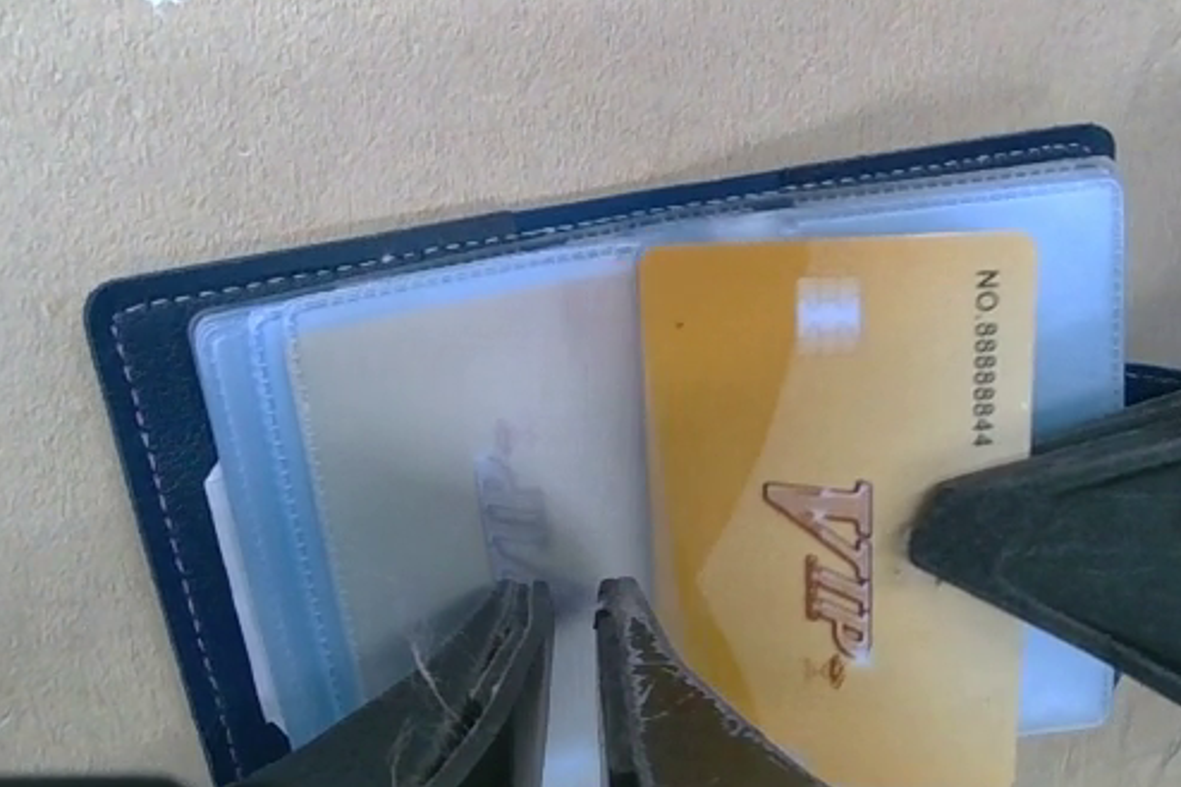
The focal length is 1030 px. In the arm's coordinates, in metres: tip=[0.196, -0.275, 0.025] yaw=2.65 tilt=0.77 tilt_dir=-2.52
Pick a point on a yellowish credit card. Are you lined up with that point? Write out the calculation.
Yellowish credit card: at (835, 348)
Spot straight below the gripper: (534, 572)
Gap right in the picture ≈ 0.033 m
Gap up in the picture ≈ 0.037 m
Picture right, in the arm's axes = (cos(yaw), sin(yaw)) = (cos(2.65), sin(2.65)) = (-0.882, 0.472)
Picture up, in the arm's axes = (-sin(yaw), cos(yaw)) = (-0.472, -0.882)
Move = gap right · picture right + gap up · picture up = 0.033 · (-0.882, 0.472) + 0.037 · (-0.472, -0.882) = (-0.047, -0.017) m
Goal = tip + move = (0.196, -0.275) + (-0.047, -0.017) = (0.149, -0.292) m
Length of the move = √((-0.047)² + (-0.017)²) = 0.050 m
Lined up (within 0.02 m)? 0.050 ≥ 0.02, so no
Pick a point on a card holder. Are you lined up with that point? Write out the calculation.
Card holder: at (147, 309)
Spot straight below the gripper: (534, 572)
Gap right in the picture ≈ -0.054 m
Gap up in the picture ≈ 0.042 m
Picture right, in the arm's axes = (cos(yaw), sin(yaw)) = (cos(2.65), sin(2.65)) = (-0.882, 0.472)
Picture up, in the arm's axes = (-sin(yaw), cos(yaw)) = (-0.472, -0.882)
Move = gap right · picture right + gap up · picture up = -0.054 · (-0.882, 0.472) + 0.042 · (-0.472, -0.882) = (0.028, -0.063) m
Goal = tip + move = (0.196, -0.275) + (0.028, -0.063) = (0.224, -0.338) m
Length of the move = √(0.028² + (-0.063)²) = 0.069 m
Lined up (within 0.02 m)? 0.069 ≥ 0.02, so no
